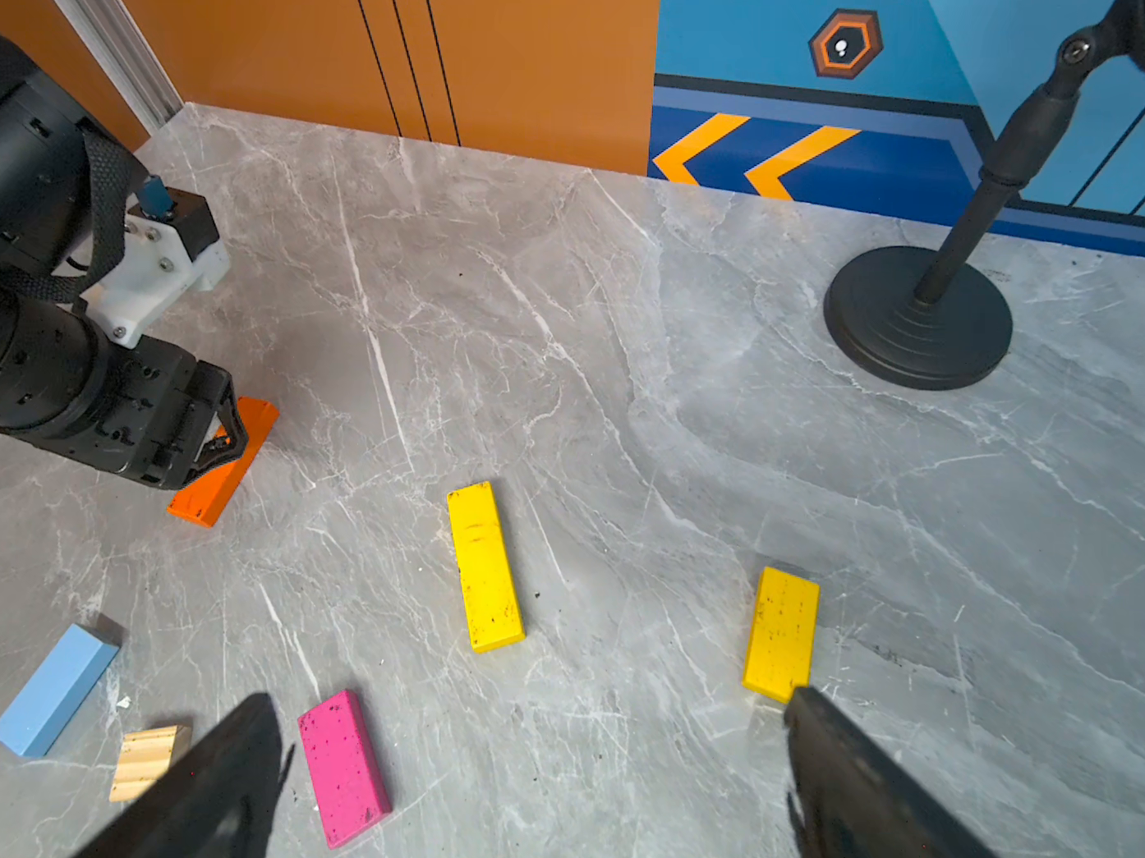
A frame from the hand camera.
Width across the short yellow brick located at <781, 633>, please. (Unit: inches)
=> 1.2 inches
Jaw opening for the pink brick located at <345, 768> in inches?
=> 1.3 inches
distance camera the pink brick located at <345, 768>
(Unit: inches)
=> 11.0 inches
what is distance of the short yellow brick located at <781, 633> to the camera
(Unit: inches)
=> 11.5 inches
